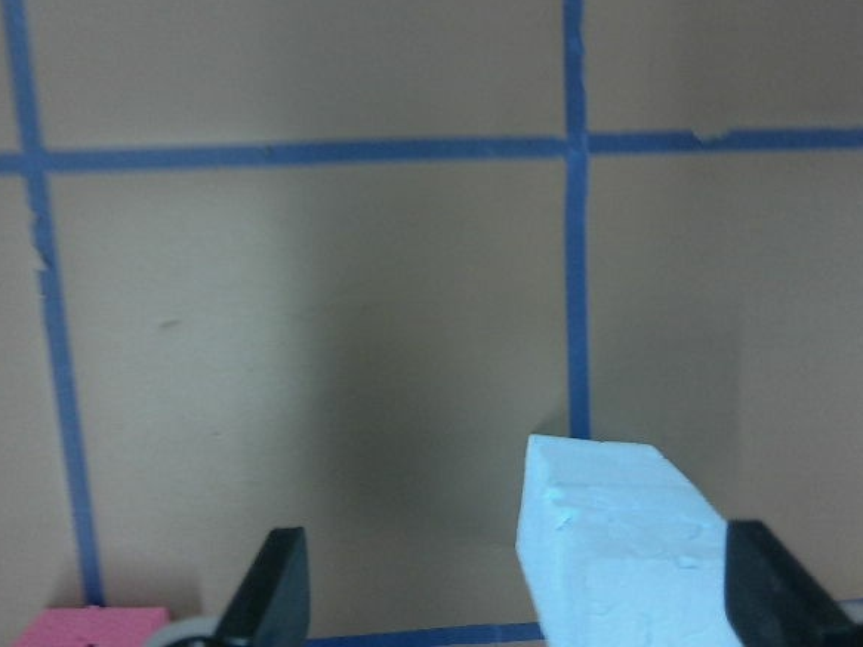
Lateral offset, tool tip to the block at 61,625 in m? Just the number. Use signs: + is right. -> -0.197
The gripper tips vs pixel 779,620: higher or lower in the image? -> higher
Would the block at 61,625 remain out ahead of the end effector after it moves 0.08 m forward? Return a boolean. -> true
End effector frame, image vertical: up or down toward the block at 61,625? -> down
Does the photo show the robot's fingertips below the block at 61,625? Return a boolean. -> false
